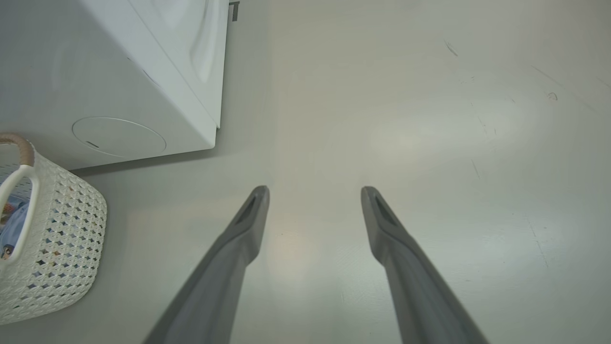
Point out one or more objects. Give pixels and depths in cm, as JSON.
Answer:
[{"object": "washing machine", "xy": [96, 71], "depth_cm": 21.7}]

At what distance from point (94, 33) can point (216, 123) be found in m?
0.208

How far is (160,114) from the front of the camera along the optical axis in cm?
28.0

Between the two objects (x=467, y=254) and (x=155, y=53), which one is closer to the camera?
(x=155, y=53)

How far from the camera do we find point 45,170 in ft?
0.880

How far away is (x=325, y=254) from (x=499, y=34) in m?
0.546

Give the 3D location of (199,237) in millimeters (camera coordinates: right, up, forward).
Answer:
(-155, -69, 340)

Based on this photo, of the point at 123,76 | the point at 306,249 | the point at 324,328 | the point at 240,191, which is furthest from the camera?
the point at 240,191

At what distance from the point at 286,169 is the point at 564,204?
1.325 ft

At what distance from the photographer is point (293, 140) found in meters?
0.389

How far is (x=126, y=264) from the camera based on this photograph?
1.097ft

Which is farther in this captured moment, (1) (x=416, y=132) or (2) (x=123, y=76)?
(1) (x=416, y=132)

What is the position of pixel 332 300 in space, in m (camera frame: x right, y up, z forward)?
(0.035, -0.140, 0.294)

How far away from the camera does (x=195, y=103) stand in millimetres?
325

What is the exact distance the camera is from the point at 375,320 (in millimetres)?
281

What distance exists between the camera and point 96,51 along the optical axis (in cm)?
20.0

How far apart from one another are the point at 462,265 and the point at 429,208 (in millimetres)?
82

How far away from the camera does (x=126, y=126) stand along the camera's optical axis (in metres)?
0.290
